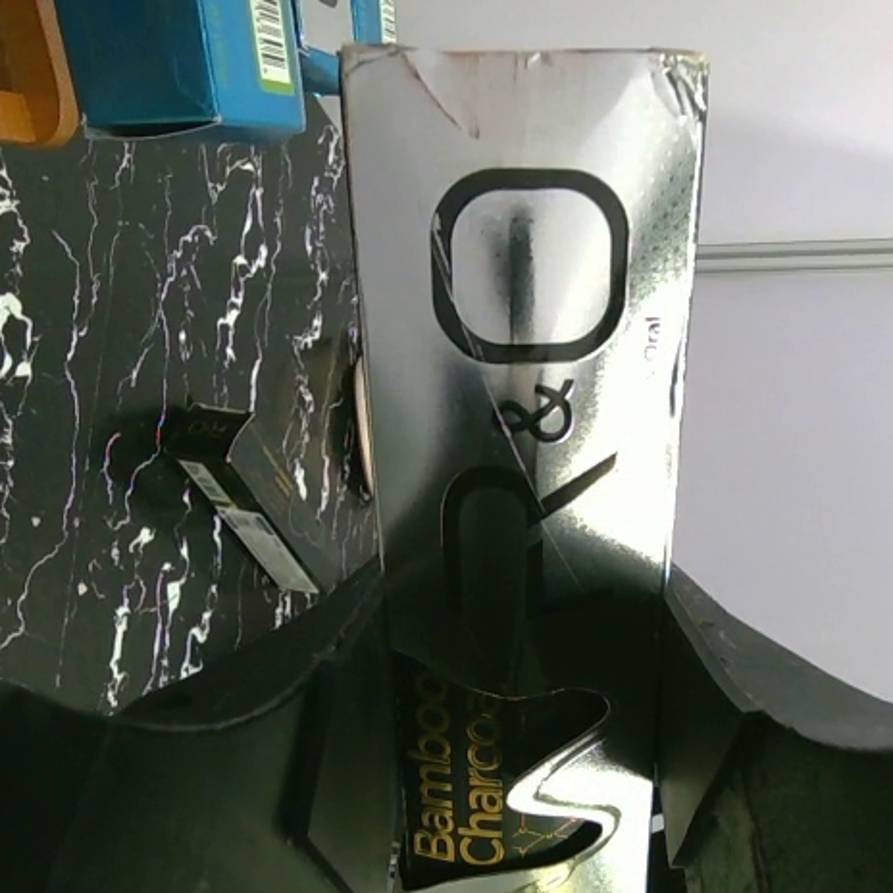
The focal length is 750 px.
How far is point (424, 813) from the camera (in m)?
0.116
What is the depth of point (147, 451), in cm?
45.0
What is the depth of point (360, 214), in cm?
9.1
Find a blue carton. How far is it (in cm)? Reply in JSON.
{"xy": [162, 68], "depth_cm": 17.8}
